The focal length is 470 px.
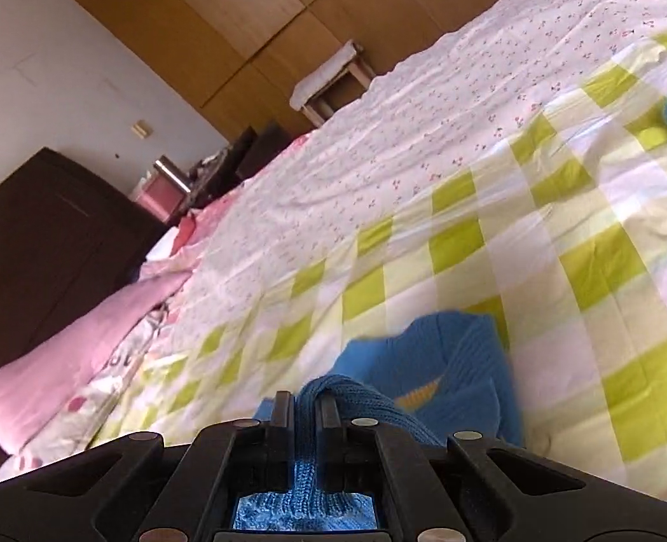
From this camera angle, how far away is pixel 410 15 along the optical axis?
1.950m

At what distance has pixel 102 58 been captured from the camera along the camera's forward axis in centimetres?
204.2

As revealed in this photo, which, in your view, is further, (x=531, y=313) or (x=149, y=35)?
(x=149, y=35)

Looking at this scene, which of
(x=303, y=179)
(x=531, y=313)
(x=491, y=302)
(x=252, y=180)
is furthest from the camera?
(x=252, y=180)

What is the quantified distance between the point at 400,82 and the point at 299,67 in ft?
4.353

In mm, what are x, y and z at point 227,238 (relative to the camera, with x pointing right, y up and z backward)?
(-262, 82, -1161)

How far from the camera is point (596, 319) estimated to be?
272 mm

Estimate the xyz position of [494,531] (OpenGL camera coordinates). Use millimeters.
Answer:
(27, -41, -65)

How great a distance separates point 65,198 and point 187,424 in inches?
48.49

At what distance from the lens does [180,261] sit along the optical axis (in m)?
1.298

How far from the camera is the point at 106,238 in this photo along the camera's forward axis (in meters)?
1.484

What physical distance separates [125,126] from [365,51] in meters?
1.183

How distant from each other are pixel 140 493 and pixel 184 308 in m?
1.005

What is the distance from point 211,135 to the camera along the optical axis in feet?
8.118

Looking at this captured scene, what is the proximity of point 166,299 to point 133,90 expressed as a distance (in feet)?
5.048

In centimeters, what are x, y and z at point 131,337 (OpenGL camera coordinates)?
(-46.4, -15.2, -101.6)

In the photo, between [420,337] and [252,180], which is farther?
[252,180]

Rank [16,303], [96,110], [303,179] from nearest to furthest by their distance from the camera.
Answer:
[303,179] < [16,303] < [96,110]

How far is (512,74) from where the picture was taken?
62.0 cm

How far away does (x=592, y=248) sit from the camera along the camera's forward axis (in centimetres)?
30.9

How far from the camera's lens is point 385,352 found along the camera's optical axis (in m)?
0.384

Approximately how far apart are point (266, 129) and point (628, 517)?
1.947m

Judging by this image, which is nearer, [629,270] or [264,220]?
[629,270]
